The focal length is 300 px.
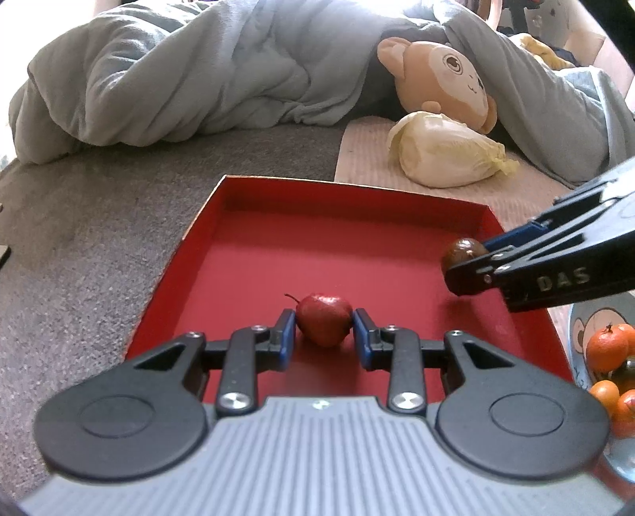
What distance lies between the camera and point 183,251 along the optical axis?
173 millimetres

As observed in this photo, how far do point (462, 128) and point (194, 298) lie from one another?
1.064ft

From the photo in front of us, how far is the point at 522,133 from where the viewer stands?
0.416 metres

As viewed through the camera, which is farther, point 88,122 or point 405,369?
point 88,122

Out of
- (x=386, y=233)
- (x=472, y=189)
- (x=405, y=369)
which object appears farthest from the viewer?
(x=472, y=189)

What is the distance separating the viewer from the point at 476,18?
0.379m

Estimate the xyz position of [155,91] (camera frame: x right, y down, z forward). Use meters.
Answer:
(-0.197, -0.180, 0.275)

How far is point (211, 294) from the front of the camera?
0.603ft

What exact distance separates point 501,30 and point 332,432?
1877 mm

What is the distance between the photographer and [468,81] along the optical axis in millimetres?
351

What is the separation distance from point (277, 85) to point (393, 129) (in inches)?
8.28

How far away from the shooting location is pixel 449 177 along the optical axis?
30.2cm

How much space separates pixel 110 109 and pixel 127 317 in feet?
0.825

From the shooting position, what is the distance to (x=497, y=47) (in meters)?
0.372

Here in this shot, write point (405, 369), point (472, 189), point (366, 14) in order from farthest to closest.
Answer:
point (366, 14) → point (472, 189) → point (405, 369)

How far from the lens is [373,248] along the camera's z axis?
9.05 inches

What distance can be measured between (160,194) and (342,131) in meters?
0.282

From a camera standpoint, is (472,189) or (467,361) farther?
(472,189)

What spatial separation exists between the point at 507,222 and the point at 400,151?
0.477ft

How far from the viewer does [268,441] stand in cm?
4.4

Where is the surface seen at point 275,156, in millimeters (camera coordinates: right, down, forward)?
(-58, -106, 349)

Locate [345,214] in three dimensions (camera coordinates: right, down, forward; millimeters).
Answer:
(19, -24, 250)
